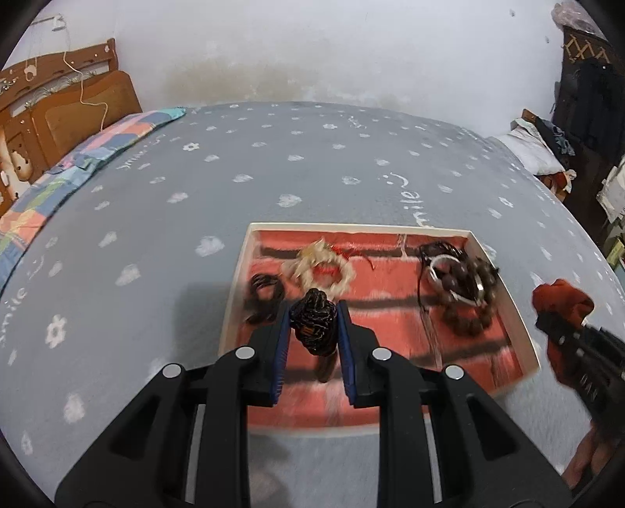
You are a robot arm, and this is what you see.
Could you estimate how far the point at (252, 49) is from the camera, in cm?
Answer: About 89.6 centimeters.
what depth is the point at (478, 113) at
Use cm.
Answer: About 108.6 centimeters.
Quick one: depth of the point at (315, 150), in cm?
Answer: Looks like 58.9 centimeters.
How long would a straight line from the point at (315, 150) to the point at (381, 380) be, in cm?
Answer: ~60.1 centimeters
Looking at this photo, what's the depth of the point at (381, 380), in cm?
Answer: About 6.7 centimeters.
